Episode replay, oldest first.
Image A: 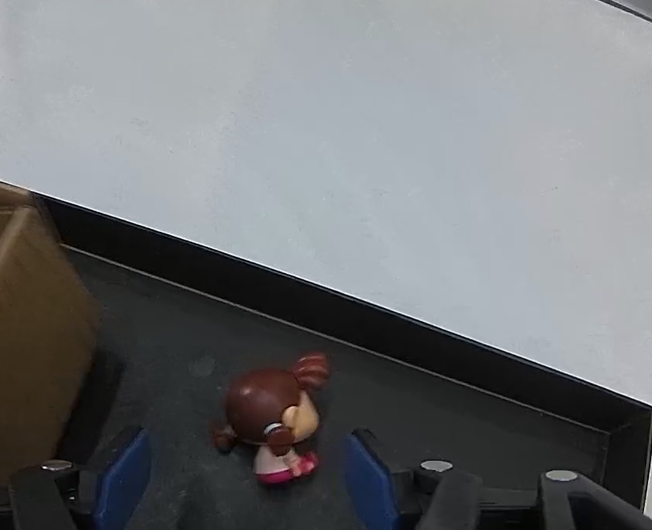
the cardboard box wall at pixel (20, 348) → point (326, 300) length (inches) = 4.8
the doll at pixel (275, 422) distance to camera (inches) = 7.8
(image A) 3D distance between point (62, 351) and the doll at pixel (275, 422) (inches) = 3.2
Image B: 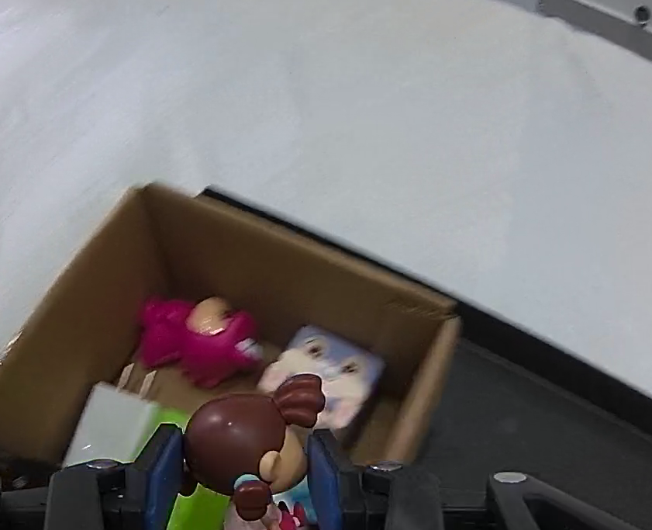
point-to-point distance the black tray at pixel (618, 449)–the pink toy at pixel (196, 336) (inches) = 9.6
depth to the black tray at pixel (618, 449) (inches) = 11.2
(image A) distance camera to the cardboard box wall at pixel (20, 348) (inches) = 6.2
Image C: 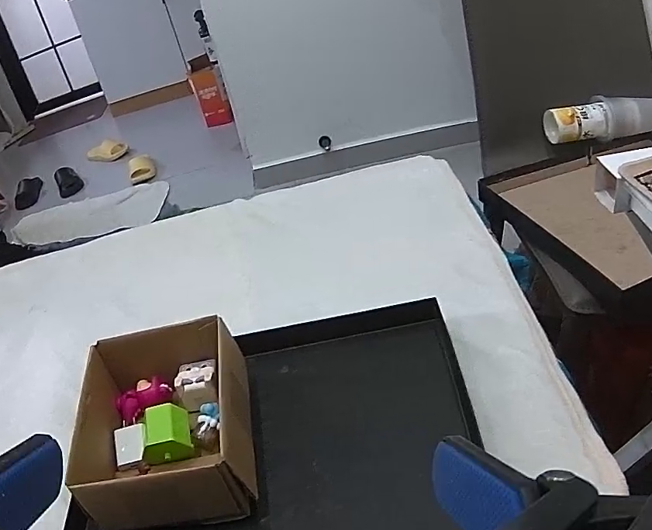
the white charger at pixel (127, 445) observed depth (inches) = 21.7
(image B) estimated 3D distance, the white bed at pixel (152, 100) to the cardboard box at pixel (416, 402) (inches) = 13.9
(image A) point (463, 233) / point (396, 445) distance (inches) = 4.7
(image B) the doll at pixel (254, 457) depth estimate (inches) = 4.8
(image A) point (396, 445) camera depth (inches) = 8.8
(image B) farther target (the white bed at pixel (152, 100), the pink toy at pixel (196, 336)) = white bed
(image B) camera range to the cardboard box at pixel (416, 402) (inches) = 8.3
